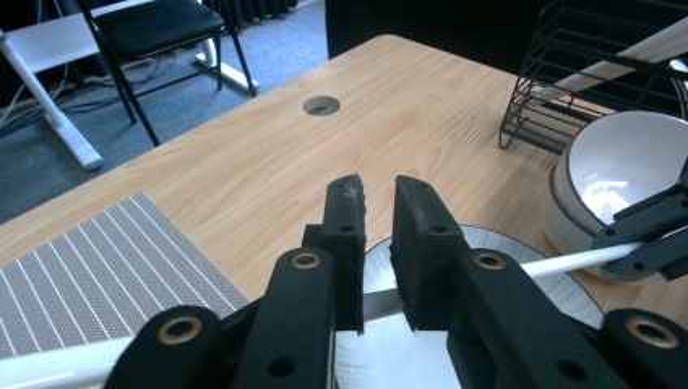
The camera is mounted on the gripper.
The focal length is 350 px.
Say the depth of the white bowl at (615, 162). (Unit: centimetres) around 27.0 centimetres
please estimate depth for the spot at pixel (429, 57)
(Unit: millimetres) around 564 millimetres
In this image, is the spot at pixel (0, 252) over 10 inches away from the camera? yes
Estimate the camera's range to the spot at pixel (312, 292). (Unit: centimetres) around 6.2 centimetres
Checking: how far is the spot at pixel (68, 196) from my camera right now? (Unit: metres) around 0.360 metres
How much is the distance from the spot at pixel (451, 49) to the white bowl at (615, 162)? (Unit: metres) around 1.294 metres
